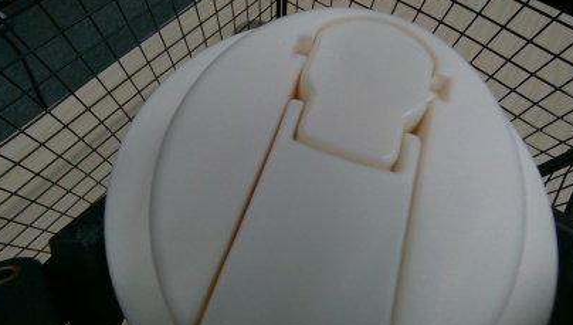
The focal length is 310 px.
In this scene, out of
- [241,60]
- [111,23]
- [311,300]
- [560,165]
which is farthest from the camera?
[111,23]

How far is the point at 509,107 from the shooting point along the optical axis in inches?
11.52

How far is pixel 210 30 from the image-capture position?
1.045ft

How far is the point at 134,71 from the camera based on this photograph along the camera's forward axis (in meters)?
0.293

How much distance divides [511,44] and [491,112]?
0.338m

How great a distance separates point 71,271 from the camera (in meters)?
0.063

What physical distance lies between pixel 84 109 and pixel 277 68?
24.8 centimetres

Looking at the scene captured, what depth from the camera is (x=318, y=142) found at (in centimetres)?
6.1

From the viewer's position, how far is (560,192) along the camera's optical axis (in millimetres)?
259

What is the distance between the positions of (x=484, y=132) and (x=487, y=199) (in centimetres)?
1.5

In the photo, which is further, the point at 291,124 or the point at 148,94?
the point at 148,94

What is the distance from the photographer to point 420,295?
0.051m

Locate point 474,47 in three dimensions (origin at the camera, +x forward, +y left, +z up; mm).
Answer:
(321, -196, 120)

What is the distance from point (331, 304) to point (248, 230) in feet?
0.060

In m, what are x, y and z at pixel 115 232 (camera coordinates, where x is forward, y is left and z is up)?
(0.062, 0.035, -0.014)

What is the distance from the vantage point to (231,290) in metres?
0.050

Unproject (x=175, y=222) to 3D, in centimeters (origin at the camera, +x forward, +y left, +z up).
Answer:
(5.6, 2.0, -1.1)

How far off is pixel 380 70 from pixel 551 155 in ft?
0.954

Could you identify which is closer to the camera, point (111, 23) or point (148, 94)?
point (148, 94)

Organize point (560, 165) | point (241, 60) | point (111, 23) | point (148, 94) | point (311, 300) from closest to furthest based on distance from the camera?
1. point (311, 300)
2. point (241, 60)
3. point (560, 165)
4. point (148, 94)
5. point (111, 23)

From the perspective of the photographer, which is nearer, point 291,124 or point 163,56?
point 291,124

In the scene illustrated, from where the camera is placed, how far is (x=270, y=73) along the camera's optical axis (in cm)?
6.9
